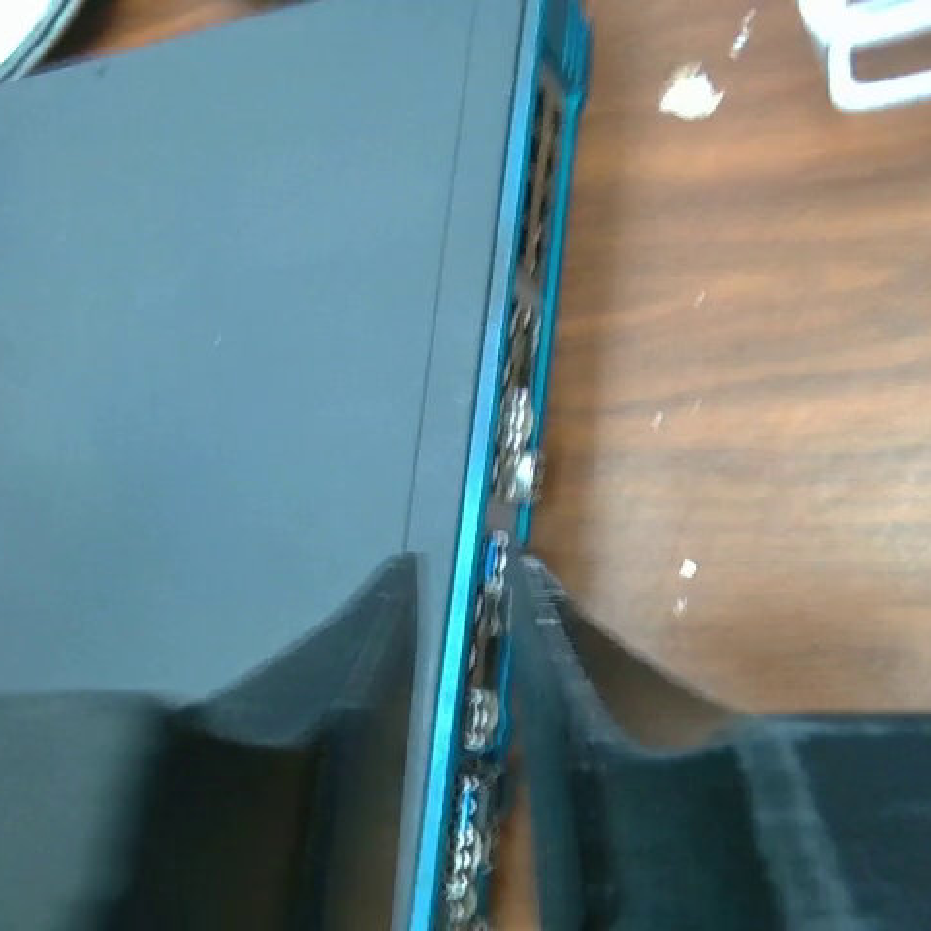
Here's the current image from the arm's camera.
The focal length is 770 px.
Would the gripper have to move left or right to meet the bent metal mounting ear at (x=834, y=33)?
Going by the photo, right.
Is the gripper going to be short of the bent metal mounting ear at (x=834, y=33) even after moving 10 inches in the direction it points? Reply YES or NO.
NO
